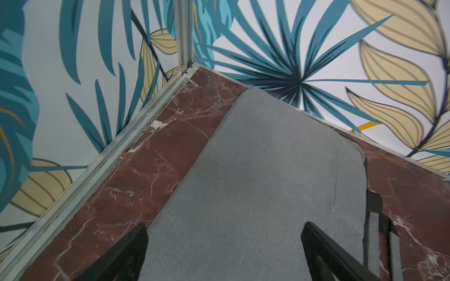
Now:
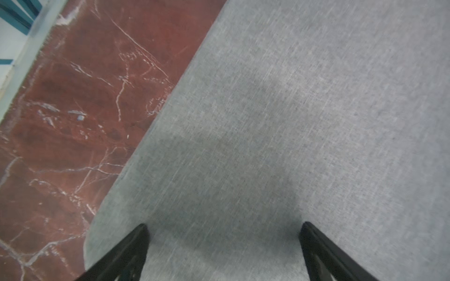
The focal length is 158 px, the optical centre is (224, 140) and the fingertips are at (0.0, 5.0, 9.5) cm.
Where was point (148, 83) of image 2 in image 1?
[168, 177]
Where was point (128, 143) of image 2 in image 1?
[154, 207]
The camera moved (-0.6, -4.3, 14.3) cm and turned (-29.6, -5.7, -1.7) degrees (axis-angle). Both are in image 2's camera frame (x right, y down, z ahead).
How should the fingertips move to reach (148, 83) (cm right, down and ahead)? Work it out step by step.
In image 1: (168, 177)
Lens distortion: small
With the camera's turn undone = (168, 177) rotated by (29.6, 5.7, 1.7) degrees = (185, 92)
Disparity in x = 185 - 148 = 37 px
Pixels from centre = 185 - 224 = -39 px
Depth = (focal length * move right - pixels from centre * move ahead) / disparity = (158 * (-0.6) - (-39) * 14.3) / 37 = (-94.8 - (-557.7)) / 37 = 462.9 / 37 = 12.5 cm
Right of the camera ≈ -6.0 cm
Down from the camera ≈ -4.2 cm
From the fingertips = (right, down, depth) - fingertips = (-6.0, -4.2, 12.5) - (0.0, 5.0, 9.5) = (-6.0, -9.2, 3.0) cm
Between the fingers? no
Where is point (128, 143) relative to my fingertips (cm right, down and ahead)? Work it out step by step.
In image 1: (154, 207)
Lens distortion: small
With the camera's turn undone = (154, 207) rotated by (29.6, 5.7, 1.7) degrees = (176, 119)
Disparity in x = 176 - 128 = 48 px
Pixels from centre = 176 - 224 = -48 px
Depth = (focal length * move right - pixels from centre * move ahead) / disparity = (158 * (-0.6) - (-48) * 14.3) / 48 = (-94.8 - (-686.4)) / 48 = 591.6 / 48 = 12.3 cm
Right of the camera = (x - centre x) * depth / focal length = (128 - 224) * 12.3 / 158 = -7.5 cm
Down from the camera = (y - centre y) * depth / focal length = (143 - 140) * 12.3 / 158 = 0.2 cm
From the fingertips = (right, down, depth) - fingertips = (-7.5, 0.2, 12.3) - (0.0, 5.0, 9.5) = (-7.5, -4.8, 2.8) cm
Between the fingers? no
